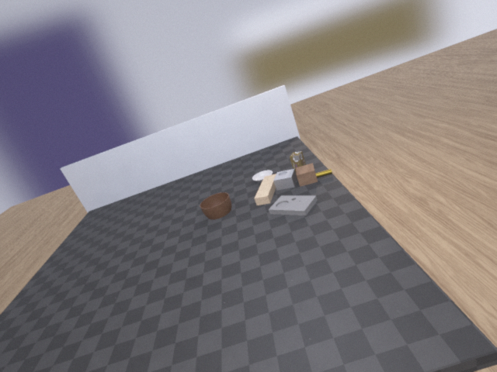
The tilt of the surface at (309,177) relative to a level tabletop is 89 degrees.
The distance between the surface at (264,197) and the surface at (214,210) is 171 millimeters.
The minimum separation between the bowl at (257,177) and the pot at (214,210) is 147 millimeters.
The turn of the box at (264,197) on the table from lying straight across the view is 75 degrees.
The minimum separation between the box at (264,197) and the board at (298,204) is 36 millimeters.
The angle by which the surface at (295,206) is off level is 1 degree.
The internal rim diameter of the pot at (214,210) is 103 millimeters.
